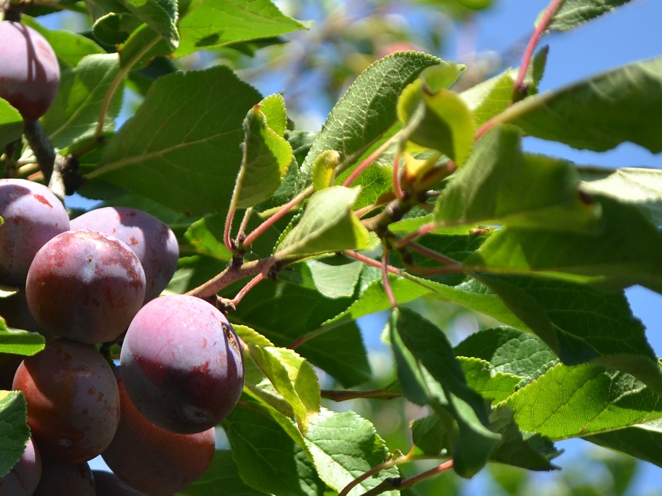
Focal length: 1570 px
what is distance of the point at (41, 373) to the camera
38.4cm
Report the depth value at the plum at (182, 364).
36.7cm
What's the range from the camera to the point at (182, 462)?
40.6cm
Quick one: depth of the point at (74, 351)?
38.8cm
